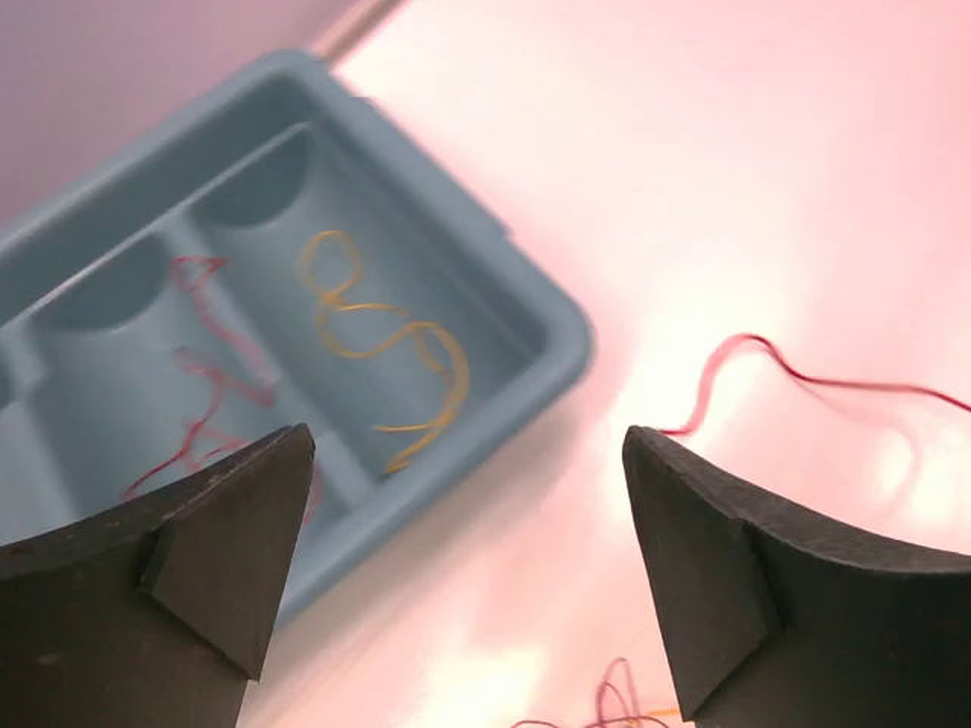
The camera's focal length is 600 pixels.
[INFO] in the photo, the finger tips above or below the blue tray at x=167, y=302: below
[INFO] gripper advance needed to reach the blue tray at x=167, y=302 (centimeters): 21.5
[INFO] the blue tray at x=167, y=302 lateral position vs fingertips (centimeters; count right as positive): -21.7
